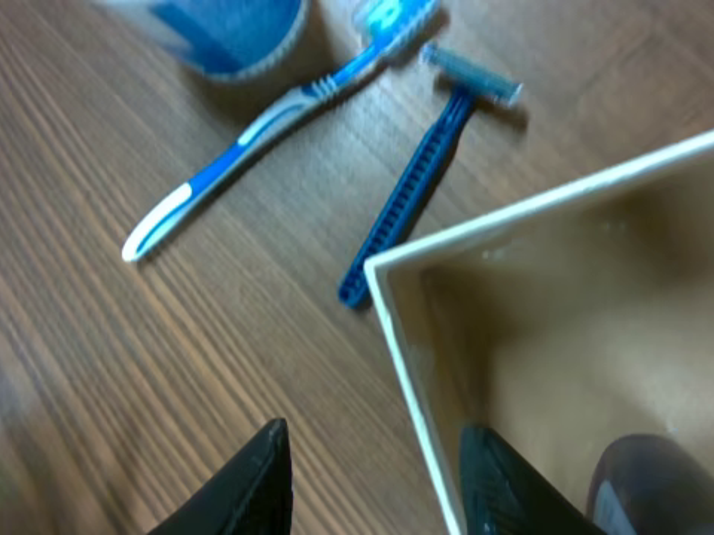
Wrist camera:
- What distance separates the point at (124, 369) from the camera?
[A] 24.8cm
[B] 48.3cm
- A
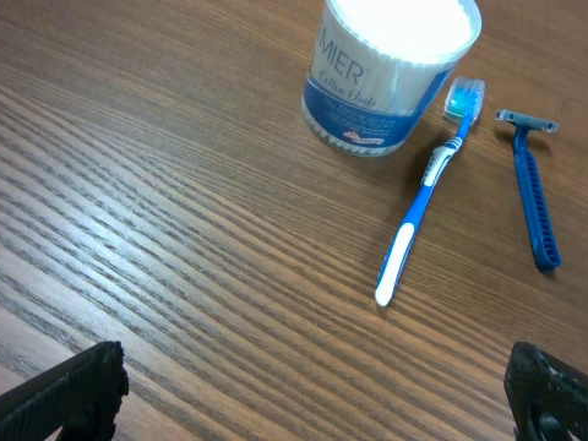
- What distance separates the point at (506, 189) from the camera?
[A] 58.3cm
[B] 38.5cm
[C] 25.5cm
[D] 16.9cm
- C
